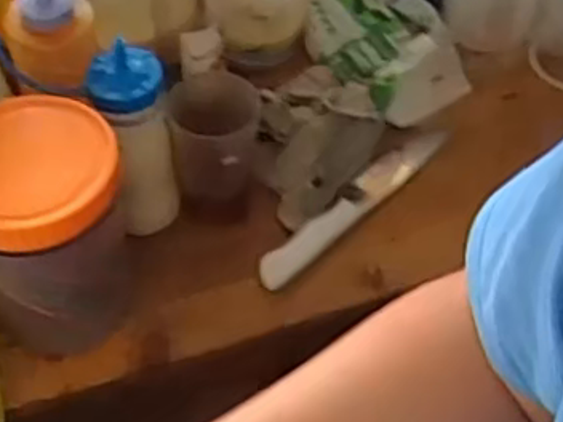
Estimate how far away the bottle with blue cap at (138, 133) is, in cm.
78.9
